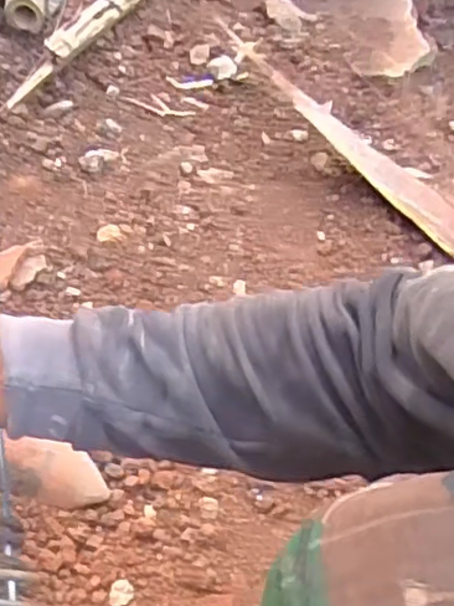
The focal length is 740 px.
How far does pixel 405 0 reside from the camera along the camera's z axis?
115.8 cm

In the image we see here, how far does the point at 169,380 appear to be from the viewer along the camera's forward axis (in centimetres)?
43.6

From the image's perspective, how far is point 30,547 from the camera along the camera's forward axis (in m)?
0.626

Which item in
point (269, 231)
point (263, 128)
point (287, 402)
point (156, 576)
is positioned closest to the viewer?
point (287, 402)

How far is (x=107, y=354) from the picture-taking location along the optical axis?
440 millimetres

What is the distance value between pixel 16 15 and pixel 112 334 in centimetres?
69.3

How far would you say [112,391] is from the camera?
1.436 feet

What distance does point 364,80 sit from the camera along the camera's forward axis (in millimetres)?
1055

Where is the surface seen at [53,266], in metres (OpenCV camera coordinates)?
(-0.190, -0.040, 0.799)

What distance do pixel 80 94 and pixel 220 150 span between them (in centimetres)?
19.7

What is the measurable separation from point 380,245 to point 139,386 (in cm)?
51.9

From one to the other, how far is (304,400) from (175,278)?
0.419 metres

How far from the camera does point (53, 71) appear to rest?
3.050 feet

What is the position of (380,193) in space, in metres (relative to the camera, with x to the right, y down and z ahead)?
(0.174, -0.128, 0.902)

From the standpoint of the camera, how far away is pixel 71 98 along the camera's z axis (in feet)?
3.090

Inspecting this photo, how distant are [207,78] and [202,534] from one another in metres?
0.607

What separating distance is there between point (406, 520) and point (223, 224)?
2.072 feet

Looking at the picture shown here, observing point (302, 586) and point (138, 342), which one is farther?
point (138, 342)

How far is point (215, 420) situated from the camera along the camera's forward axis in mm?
437

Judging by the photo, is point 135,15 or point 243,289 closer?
point 243,289

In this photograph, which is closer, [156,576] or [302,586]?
[302,586]

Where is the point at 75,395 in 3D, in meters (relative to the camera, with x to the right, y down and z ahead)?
(-0.092, 0.056, 0.441)

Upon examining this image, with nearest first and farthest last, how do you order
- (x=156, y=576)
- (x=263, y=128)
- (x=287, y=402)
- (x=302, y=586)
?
(x=302, y=586), (x=287, y=402), (x=156, y=576), (x=263, y=128)
